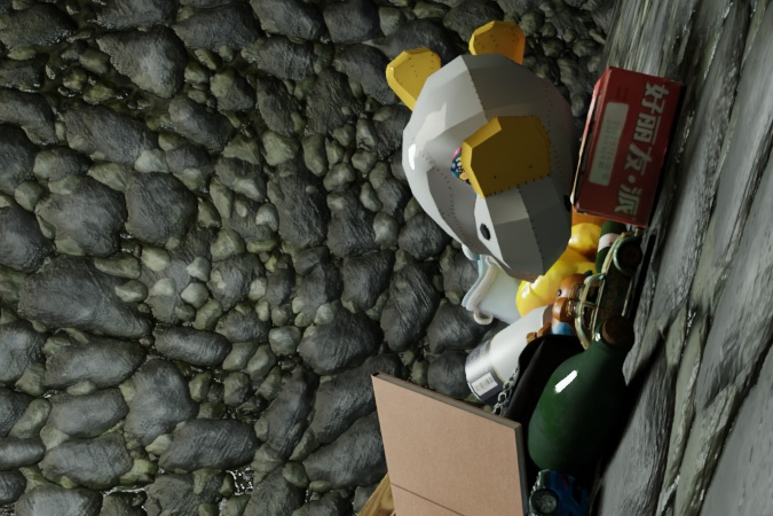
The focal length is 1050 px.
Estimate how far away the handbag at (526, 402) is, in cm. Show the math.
Endpoints: (578, 338), (521, 494)
Physical size ≈ 13.4 cm
Apparent size = √((578 - 521)² + (494 - 338)²) = 166 px
Distance = focal length × physical size / apparent size = 1050 × 13.4 / 166 = 84.8 cm
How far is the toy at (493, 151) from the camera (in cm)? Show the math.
Endpoints: (509, 22), (509, 276)
Physical size ≈ 19.7 cm
Apparent size = 276 - 22 = 254 px
Distance = focal length × physical size / apparent size = 1050 × 19.7 / 254 = 81.4 cm
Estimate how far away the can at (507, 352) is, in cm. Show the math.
Endpoints: (550, 305), (473, 395)
Physical size ≈ 11.0 cm
Apparent size = √((550 - 473)² + (395 - 305)²) = 118 px
Distance = focal length × physical size / apparent size = 1050 × 11.0 / 118 = 97.9 cm
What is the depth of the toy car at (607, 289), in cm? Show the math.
Endpoints: (621, 234), (590, 343)
Physical size ≈ 8.3 cm
Apparent size = √((621 - 590)² + (343 - 234)²) = 113 px
Distance = focal length × physical size / apparent size = 1050 × 8.3 / 113 = 77.1 cm
